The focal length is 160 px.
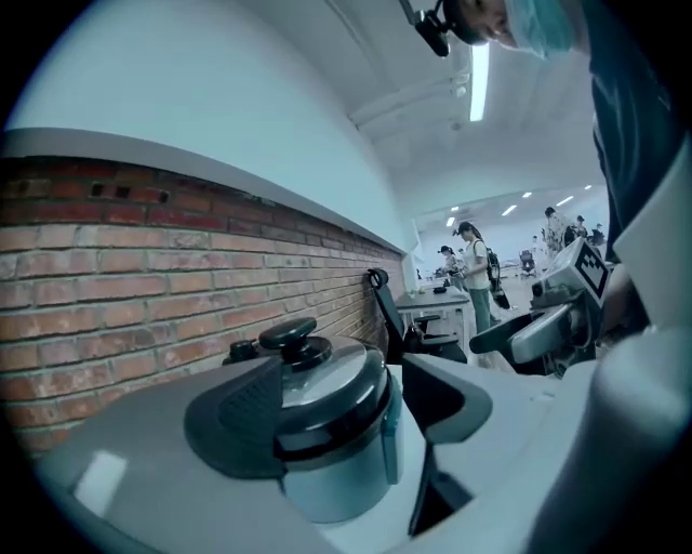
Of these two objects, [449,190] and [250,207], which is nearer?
[250,207]

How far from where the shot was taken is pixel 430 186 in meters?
2.490

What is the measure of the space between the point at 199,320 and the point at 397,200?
3.246 meters

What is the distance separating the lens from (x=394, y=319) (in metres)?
1.105

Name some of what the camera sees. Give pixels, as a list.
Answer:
- cooker (324, 422)

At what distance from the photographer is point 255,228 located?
527 mm

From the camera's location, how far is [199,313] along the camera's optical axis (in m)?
0.337

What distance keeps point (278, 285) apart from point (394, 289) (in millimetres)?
1697

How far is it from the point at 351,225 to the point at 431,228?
503.6cm

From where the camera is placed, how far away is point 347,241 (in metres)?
1.123

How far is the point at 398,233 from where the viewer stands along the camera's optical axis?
7.370 feet

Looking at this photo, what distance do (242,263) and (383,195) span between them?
1.816 metres

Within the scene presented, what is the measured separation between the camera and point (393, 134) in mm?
1922

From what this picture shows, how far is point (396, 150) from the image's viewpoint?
2.275m

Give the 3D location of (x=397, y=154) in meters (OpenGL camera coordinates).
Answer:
(0.909, 2.131, -2.363)

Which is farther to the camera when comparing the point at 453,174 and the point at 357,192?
the point at 453,174

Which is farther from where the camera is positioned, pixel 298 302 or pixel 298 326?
pixel 298 302

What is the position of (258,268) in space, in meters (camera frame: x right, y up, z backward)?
(-0.293, 0.028, -0.521)
